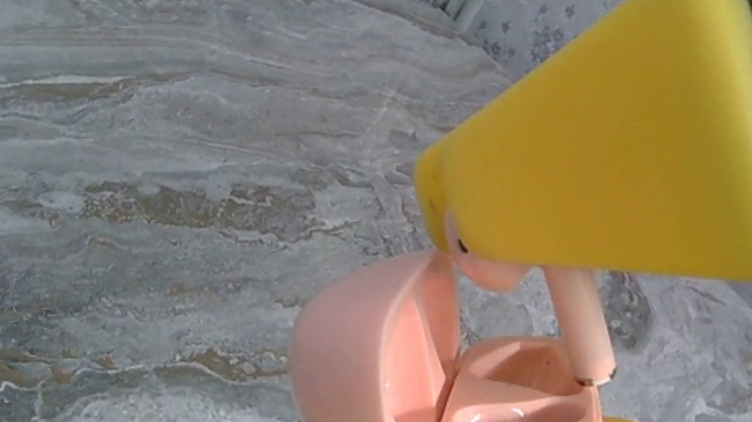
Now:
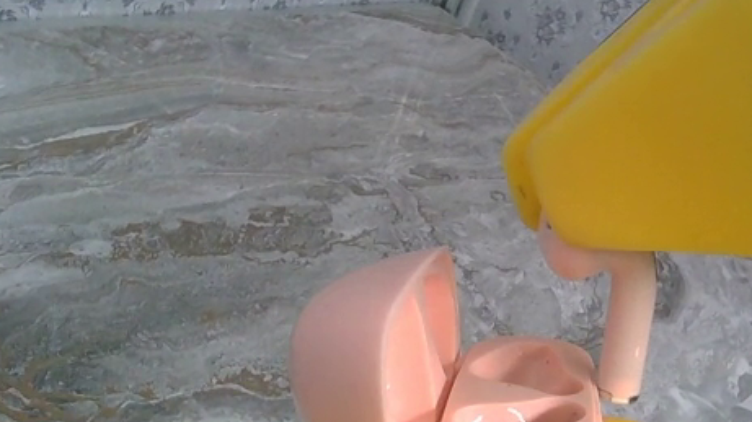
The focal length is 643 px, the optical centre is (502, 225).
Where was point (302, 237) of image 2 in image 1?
[283, 220]
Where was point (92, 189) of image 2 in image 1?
[69, 140]
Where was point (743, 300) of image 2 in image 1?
[705, 340]
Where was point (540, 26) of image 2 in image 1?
[537, 44]
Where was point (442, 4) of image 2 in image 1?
[443, 6]
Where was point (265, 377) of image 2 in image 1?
[230, 359]
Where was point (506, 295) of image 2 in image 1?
[481, 306]
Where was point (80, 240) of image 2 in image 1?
[51, 191]
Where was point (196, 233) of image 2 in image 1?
[174, 201]
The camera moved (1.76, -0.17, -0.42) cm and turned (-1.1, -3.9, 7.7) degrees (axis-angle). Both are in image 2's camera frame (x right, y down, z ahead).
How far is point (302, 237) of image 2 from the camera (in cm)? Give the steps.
Match in image 1: (283, 220)
Lens distortion: small
With the camera's turn undone = (283, 220) rotated by (1.1, 3.9, -7.7) degrees = (331, 234)
Parallax in x = 331 - 302 = 29 px
Pixels from centre = 331 - 502 = -171 px
Depth = (focal length × move right - pixels from centre × move ahead) / parallax = (643 × 1.76 - (-171) × (-0.42)) / 29 = (1131.68 - 71.82) / 29 = 1059.86 / 29 = 36.5 cm
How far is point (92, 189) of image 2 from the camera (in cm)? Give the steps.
Match in image 1: (69, 140)
Lens distortion: small
With the camera's turn undone = (69, 140) rotated by (1.1, 3.9, -7.7) degrees = (121, 185)
Parallax in x = 121 - 92 = 29 px
Pixels from centre = 121 - 502 = -381 px
Depth = (focal length × move right - pixels from centre × move ahead) / parallax = (643 × 1.76 - (-381) × (-0.42)) / 29 = (1131.68 - 160.02) / 29 = 971.66 / 29 = 33.5 cm
